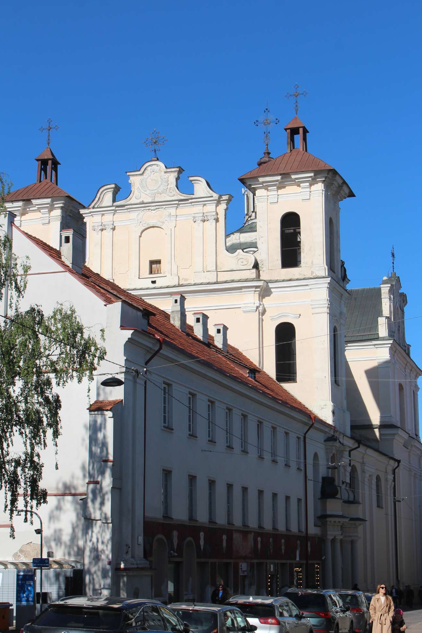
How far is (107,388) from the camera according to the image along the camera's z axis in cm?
2736

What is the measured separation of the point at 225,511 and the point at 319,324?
57.5 ft

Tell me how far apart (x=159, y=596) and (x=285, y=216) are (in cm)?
2714

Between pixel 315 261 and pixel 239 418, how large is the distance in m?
15.8

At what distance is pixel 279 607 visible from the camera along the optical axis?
23437 mm

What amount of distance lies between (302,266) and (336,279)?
245cm

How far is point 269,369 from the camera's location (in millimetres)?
50927

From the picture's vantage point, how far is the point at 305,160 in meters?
52.0

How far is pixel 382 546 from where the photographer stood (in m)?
61.9

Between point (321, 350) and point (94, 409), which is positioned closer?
point (94, 409)

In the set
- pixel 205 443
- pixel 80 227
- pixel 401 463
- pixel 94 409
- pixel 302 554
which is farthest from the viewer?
pixel 401 463

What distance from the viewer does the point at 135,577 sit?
87.7 feet

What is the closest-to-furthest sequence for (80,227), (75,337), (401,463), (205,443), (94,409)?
(75,337)
(94,409)
(205,443)
(80,227)
(401,463)

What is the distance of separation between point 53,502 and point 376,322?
47.1m

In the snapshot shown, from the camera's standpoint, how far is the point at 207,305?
5045cm

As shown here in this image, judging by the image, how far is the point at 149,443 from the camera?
94.2 ft

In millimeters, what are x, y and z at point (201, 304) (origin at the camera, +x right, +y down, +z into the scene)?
(-465, -591, 50451)

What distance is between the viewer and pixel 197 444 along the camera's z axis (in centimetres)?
3274

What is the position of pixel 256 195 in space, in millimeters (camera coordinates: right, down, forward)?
(2337, -6174, 52524)

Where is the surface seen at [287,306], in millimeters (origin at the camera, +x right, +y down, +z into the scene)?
(3774, -485, 50829)

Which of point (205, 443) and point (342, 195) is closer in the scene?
point (205, 443)

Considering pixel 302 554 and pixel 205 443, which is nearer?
pixel 205 443

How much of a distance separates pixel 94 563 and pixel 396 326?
50.3m
